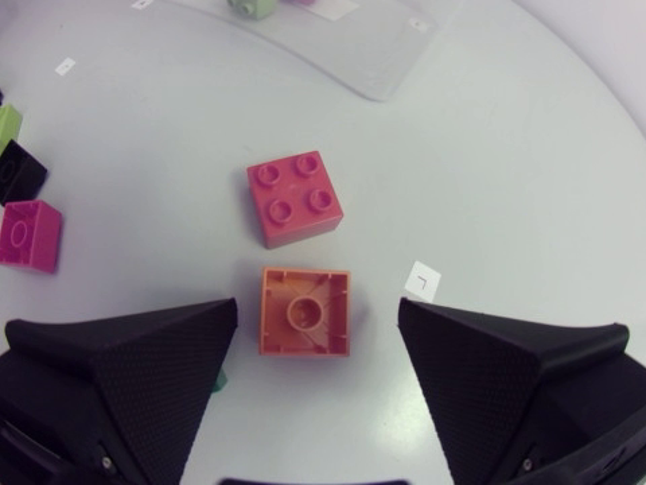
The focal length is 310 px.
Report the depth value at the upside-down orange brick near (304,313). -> Approximately 107mm.
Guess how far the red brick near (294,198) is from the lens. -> Approximately 119mm.
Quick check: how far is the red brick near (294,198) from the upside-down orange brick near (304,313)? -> Approximately 44mm.
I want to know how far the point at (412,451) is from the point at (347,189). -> Approximately 132mm.
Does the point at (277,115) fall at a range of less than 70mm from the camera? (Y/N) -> N.
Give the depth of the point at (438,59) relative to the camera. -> Approximately 186mm.
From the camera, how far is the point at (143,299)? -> Approximately 116mm.
